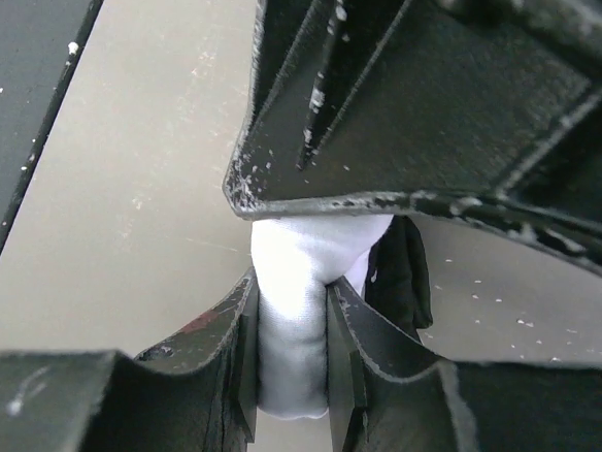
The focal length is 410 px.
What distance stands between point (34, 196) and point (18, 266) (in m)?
0.03

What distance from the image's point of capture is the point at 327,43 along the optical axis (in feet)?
0.23

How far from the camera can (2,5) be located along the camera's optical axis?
0.15m

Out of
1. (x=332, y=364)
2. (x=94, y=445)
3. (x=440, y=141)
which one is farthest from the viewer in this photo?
(x=332, y=364)

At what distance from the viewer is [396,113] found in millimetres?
67

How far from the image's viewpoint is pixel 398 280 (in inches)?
6.12

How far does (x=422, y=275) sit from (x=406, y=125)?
110 mm

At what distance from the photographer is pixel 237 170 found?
11.1cm

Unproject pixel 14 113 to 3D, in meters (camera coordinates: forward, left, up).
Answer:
(0.159, 0.113, 0.045)

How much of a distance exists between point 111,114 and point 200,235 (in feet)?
0.20

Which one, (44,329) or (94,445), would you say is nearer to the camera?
(94,445)

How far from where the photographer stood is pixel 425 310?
16.7 cm

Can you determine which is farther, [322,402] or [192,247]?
[192,247]

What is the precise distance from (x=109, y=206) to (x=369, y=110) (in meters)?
0.13

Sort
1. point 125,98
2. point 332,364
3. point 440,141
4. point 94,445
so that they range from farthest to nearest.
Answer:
point 125,98, point 332,364, point 440,141, point 94,445

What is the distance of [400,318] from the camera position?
0.15m

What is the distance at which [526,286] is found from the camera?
0.17 meters

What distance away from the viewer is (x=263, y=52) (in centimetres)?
8.9

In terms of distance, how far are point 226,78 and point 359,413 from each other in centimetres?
13.4

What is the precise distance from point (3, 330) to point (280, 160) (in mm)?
159

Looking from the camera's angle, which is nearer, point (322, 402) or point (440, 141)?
point (440, 141)

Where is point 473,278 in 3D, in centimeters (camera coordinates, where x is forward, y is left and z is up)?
(17.0, -7.3, -2.2)

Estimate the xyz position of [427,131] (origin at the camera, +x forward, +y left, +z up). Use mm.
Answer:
(62, -20, 15)
